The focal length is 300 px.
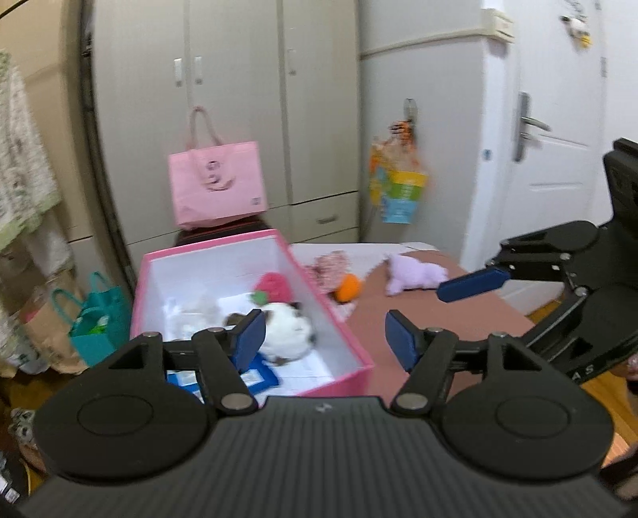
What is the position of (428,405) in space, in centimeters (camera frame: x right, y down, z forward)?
(2.3, 3.5, 5.6)

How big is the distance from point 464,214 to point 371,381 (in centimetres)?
65.7

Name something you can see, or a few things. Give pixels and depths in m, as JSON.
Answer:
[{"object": "red strawberry plush", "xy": [273, 285], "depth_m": 0.429}, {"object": "pink tote bag", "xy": [217, 187], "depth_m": 0.940}, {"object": "door", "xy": [558, 159], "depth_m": 0.826}, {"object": "purple plush", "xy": [415, 275], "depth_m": 0.480}, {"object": "teal bag", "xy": [98, 319], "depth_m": 0.858}]

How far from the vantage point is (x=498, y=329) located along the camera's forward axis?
0.40 meters

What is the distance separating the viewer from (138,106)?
0.79m

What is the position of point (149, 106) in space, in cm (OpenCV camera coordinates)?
(-58.9, -47.8, 80.7)

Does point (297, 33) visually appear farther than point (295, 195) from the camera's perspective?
No

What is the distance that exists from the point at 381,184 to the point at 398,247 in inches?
17.99

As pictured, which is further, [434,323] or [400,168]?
[400,168]

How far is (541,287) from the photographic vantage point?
117.5 centimetres

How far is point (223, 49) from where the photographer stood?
83.6 cm

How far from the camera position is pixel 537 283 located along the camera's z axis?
3.733 feet

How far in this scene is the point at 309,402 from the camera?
5.7 cm

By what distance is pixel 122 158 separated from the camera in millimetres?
836

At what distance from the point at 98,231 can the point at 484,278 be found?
1.35 meters

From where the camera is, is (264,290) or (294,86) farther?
(294,86)

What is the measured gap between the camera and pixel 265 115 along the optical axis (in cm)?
102.3

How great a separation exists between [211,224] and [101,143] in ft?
1.68
